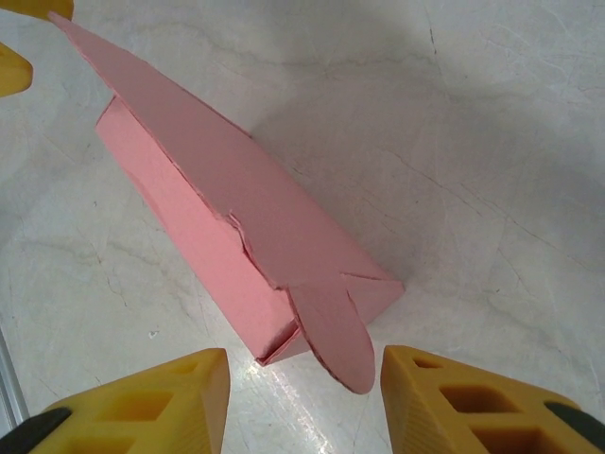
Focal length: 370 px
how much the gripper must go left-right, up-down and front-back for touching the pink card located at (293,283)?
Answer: Left by 0.3 cm, up by 1.9 cm, forward by 0.9 cm.
